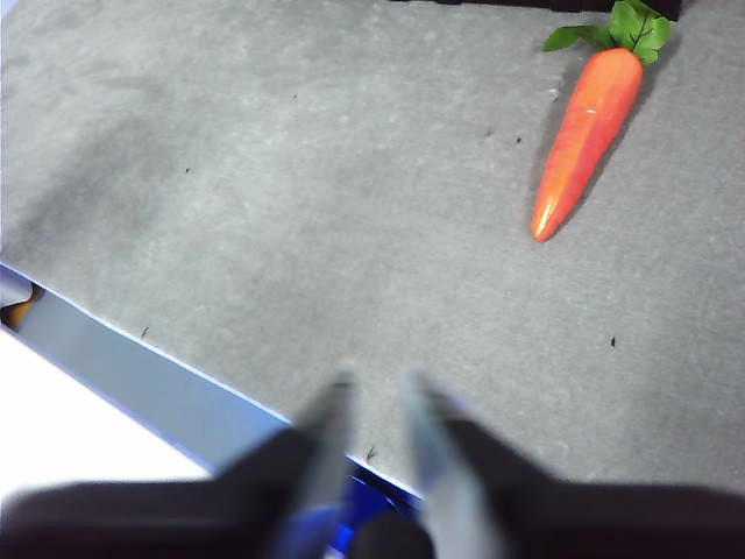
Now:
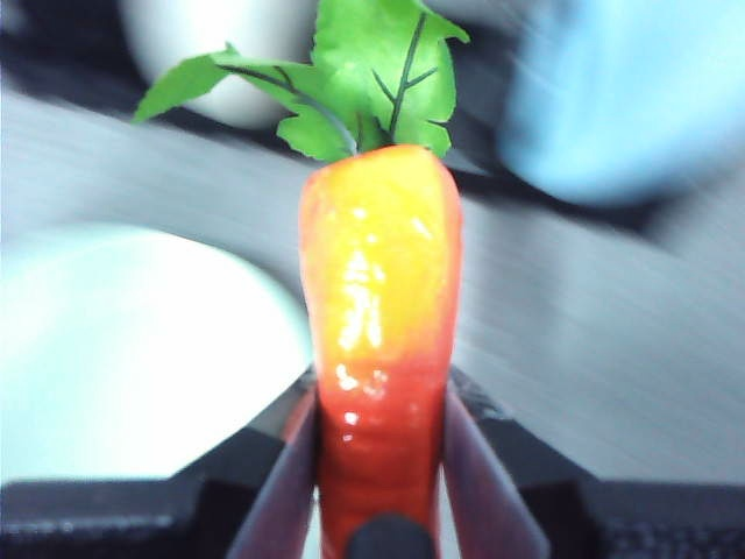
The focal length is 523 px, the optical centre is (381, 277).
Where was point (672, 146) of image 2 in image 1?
out of view
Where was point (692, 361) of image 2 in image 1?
[684, 85]
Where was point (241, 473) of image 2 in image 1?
on the gripper
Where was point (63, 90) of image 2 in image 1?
out of view
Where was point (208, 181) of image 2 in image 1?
[389, 24]
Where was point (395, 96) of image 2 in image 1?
out of view
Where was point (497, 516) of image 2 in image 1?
on the gripper
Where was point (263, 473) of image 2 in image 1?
on the gripper
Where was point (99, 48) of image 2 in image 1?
out of view
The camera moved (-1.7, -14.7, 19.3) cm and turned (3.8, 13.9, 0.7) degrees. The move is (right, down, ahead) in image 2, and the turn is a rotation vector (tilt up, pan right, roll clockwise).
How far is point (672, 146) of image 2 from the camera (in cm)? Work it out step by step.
Same point in image 1: out of view, so can't triangulate
Depth ≈ 17.9 cm
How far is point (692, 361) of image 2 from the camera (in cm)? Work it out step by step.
Same point in image 1: (684, 85)
Lens distortion: small
Without the rotation = (684, 85) rotated by (-3.8, -13.9, -0.7) degrees = (527, 138)
Parallax in y = 138 - 361 = -223 px
Pixels from centre = 138 - 277 = -139 px
Depth = (focal length × move down - pixels from centre × move ahead) / parallax = (523 × (-14.7) - (-139) × 19.3) / (-223) = (-7688.1 - (-2682.7)) / (-223) = -5005.4 / (-223) = 22.4 cm
